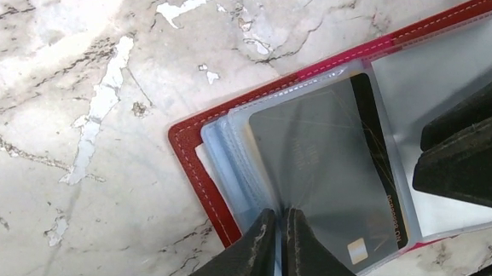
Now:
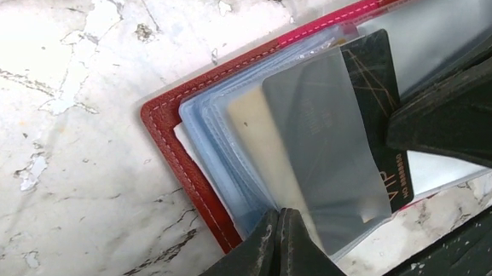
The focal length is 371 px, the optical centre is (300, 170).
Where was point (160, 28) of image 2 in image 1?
[154, 103]
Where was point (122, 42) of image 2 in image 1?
[121, 119]
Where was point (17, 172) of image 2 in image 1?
[45, 232]
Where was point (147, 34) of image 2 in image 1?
[142, 110]
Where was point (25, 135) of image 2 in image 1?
[49, 203]
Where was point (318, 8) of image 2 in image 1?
[308, 62]
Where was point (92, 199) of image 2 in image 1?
[106, 251]
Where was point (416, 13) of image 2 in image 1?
[411, 61]
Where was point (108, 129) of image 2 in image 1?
[115, 193]
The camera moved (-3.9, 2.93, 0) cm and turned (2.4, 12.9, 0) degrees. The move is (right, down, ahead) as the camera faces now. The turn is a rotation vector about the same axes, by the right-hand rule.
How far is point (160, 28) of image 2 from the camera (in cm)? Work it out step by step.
Match in image 1: (154, 103)
Lens distortion: small
With the camera's turn undone = (154, 103) rotated by (-2.4, -12.9, 0) degrees = (48, 112)
Shift in x = 48 − 160 = -112 px
Pixels from centre = 48 − 300 = -252 px
Depth = (focal length × move right − pixels from centre × move ahead) ÷ shift = (371 × (-3.9) − (-252) × 0) ÷ (-112) = (-1446.9 − 0) ÷ (-112) = -1446.9 ÷ (-112) = 12.9 cm
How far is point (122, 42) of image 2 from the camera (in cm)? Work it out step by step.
Match in image 1: (121, 119)
Lens distortion: small
With the camera's turn undone = (121, 119) rotated by (-2.4, -12.9, 0) degrees = (5, 128)
Shift in x = 5 − 122 = -117 px
Pixels from centre = 5 − 300 = -295 px
Depth = (focal length × move right − pixels from centre × move ahead) ÷ shift = (371 × (-3.9) − (-295) × 0) ÷ (-117) = (-1446.9 − 0) ÷ (-117) = -1446.9 ÷ (-117) = 12.4 cm
